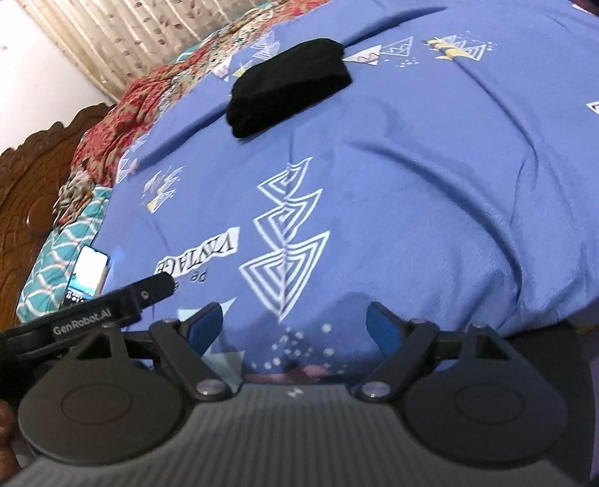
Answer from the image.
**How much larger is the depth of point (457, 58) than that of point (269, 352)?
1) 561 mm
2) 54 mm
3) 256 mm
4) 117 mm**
2

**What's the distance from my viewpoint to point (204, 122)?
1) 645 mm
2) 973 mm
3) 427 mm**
1

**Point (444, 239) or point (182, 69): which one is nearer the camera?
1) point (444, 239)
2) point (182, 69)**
1

